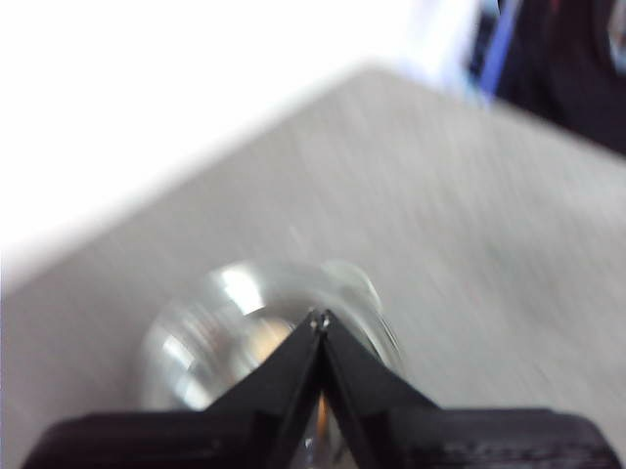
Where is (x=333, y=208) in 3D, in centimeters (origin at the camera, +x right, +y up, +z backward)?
(2.2, 4.5, -75.2)

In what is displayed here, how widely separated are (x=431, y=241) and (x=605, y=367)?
27.9 cm

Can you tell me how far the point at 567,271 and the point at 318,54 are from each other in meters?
0.67

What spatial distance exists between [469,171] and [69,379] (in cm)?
70.2

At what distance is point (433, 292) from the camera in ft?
2.09

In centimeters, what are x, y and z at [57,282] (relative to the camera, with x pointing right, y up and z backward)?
(-38.1, -6.9, -64.7)

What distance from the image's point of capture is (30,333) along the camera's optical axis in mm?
591

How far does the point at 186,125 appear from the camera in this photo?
0.80 metres

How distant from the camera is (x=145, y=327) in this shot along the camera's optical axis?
23.43 inches

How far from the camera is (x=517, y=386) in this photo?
0.55 meters

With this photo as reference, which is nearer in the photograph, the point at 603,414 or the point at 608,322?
the point at 603,414

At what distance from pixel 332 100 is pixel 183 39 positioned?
35.2 cm

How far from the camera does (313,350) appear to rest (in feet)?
0.35

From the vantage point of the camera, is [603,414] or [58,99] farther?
[58,99]

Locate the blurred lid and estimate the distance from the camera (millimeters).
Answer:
[211,336], 461 millimeters

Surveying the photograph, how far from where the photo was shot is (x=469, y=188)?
0.78 m

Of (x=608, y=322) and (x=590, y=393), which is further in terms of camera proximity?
(x=608, y=322)

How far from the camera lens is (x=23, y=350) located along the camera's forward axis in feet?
1.89
